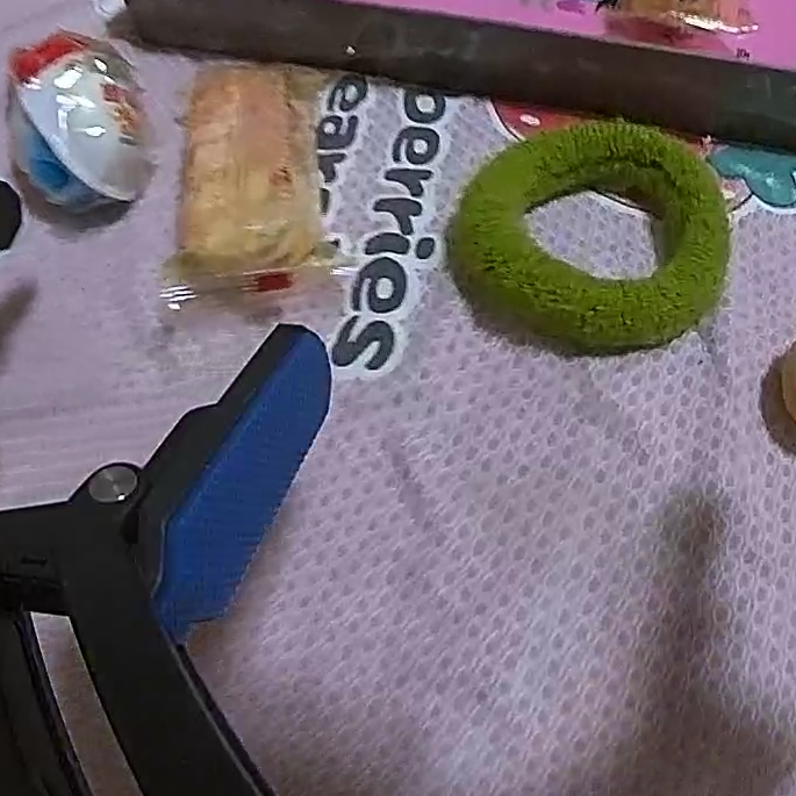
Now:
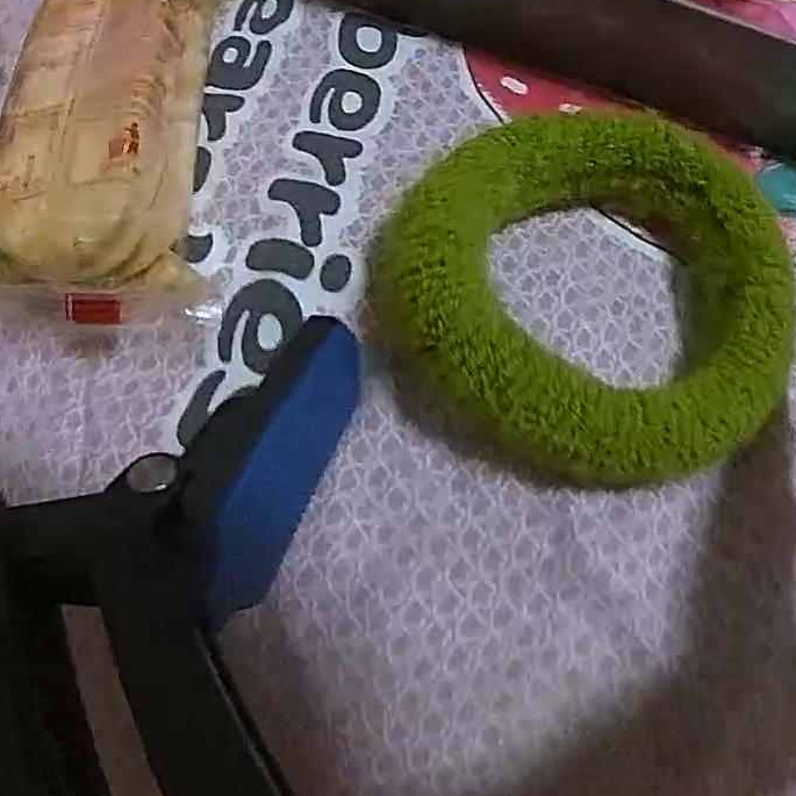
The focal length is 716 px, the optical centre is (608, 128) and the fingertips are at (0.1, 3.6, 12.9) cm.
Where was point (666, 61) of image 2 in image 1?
[636, 87]
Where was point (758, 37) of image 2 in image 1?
[701, 60]
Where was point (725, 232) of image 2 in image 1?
[676, 187]
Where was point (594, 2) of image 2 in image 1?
[579, 55]
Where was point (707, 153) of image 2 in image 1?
[660, 140]
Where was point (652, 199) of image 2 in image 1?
[628, 176]
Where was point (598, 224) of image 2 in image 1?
[596, 200]
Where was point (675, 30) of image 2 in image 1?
[640, 65]
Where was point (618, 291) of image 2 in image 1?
[613, 238]
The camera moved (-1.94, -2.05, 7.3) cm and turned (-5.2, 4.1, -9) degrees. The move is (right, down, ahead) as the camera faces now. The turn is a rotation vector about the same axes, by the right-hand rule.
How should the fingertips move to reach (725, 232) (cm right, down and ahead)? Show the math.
In image 1: (676, 187)
Lens distortion: small
Corrected for the turn = (676, 187) rotated by (5.2, -4.1, 9) degrees = (620, 128)
Shift in x = 620 − 725 = -105 px
Pixels from centre = 620 − 608 = 12 px
Depth = (focal length × move right − pixels from centre × move ahead) ÷ shift = (716 × (-1.94) − 12 × 7.3) ÷ (-105) = (-1389.04 − 87.6) ÷ (-105) = -1476.64 ÷ (-105) = 14.1 cm
Right of the camera = (x − centre x) × depth ÷ focal length = (725 − 608) × 14.1 ÷ 716 = 2.3 cm
Down from the camera = (y − centre y) × depth ÷ focal length = (232 − 128) × 14.1 ÷ 716 = 2.0 cm
From the fingertips = (right, down, depth) − fingertips = (2.3, 2.0, 14.1) − (0.1, 3.6, 12.9) = (2.2, -1.6, 1.2) cm
Between the fingers? no
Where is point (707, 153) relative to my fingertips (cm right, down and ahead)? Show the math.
In image 1: (660, 140)
Lens distortion: small
Corrected for the turn = (660, 140) rotated by (5.2, -4.1, 9) degrees = (611, 79)
Shift in x = 611 − 707 = -96 px
Pixels from centre = 611 − 608 = 3 px
Depth = (focal length × move right − pixels from centre × move ahead) ÷ shift = (716 × (-1.94) − 3 × 7.3) ÷ (-96) = (-1389.04 − 21.9) ÷ (-96) = -1410.94 ÷ (-96) = 14.7 cm
Right of the camera = (x − centre x) × depth ÷ focal length = (707 − 608) × 14.7 ÷ 716 = 2.0 cm
Down from the camera = (y − centre y) × depth ÷ focal length = (153 − 128) × 14.7 ÷ 716 = 0.5 cm
From the fingertips = (right, down, depth) − fingertips = (2.0, 0.5, 14.7) − (0.1, 3.6, 12.9) = (1.9, -3.1, 1.8) cm
Between the fingers? no
